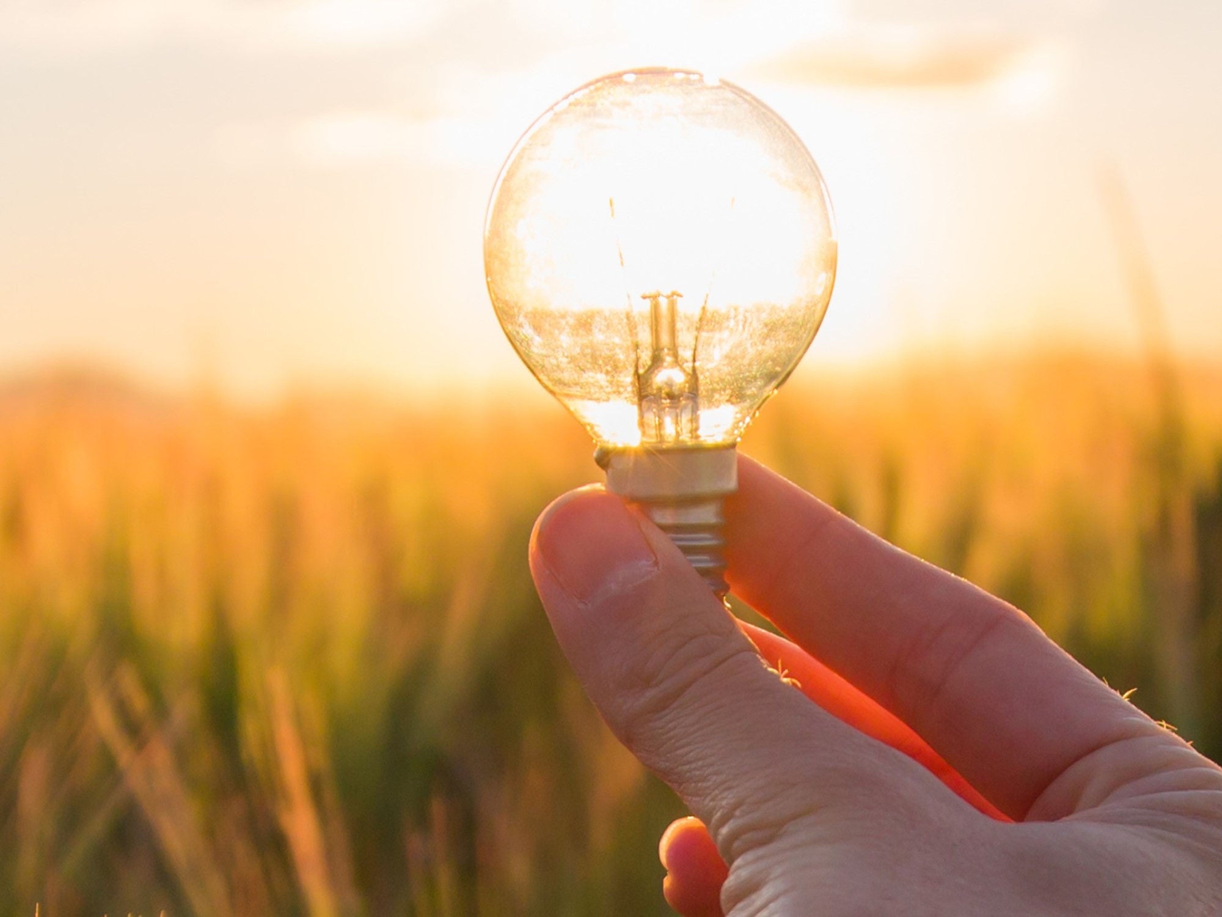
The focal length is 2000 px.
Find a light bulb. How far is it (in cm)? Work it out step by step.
Position in the image: (660, 277)
Opposite edges: (645, 72), (718, 593)
Apparent size = √((718 - 645)² + (593 - 72)²) = 526 px
Actual size ≈ 6.7 cm
Distance from the camera = focal length · actual size / apparent size = 2000 · 6.7 / 526 = 25.5 cm
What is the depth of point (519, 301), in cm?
25.7
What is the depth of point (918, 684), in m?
0.282
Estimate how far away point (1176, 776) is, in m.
0.242
